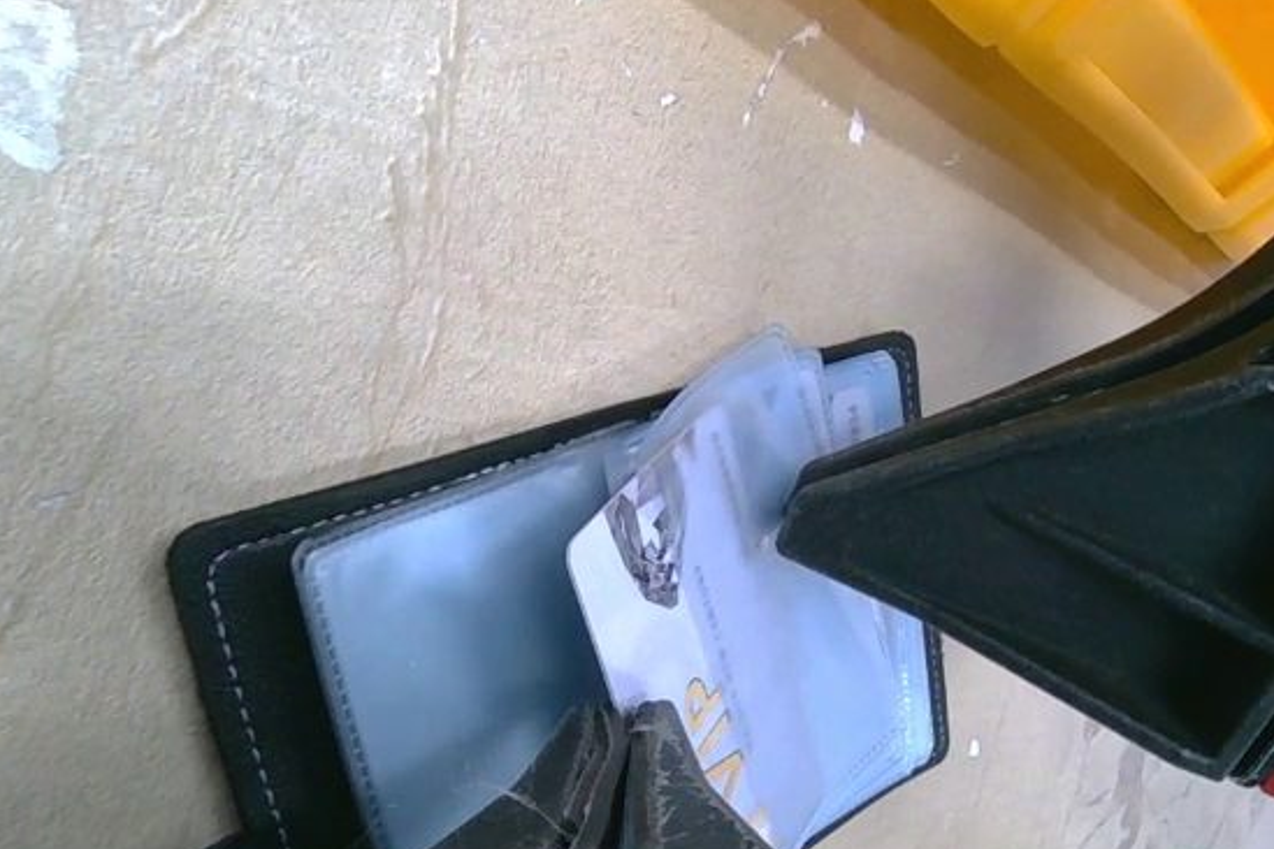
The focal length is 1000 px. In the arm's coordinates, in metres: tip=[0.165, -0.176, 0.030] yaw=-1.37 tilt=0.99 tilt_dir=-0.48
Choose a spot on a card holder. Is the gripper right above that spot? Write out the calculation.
Card holder: at (258, 657)
Going straight down, the gripper lands at: (533, 695)
Gap right in the picture ≈ -0.047 m
Gap up in the picture ≈ 0.015 m
Picture right, in the arm's axes = (cos(yaw), sin(yaw)) = (cos(-1.37), sin(-1.37)) = (0.199, -0.980)
Picture up, in the arm's axes = (-sin(yaw), cos(yaw)) = (0.980, 0.199)
Move = gap right × picture right + gap up × picture up = -0.047 × (0.199, -0.980) + 0.015 × (0.980, 0.199) = (0.005, 0.049) m
Target = tip + move = (0.165, -0.176) + (0.005, 0.049) = (0.170, -0.127) m
Length of the move = √(0.005² + 0.049²) = 0.049 m
Lined up (within 0.02 m)? 0.049 ≥ 0.02, so no
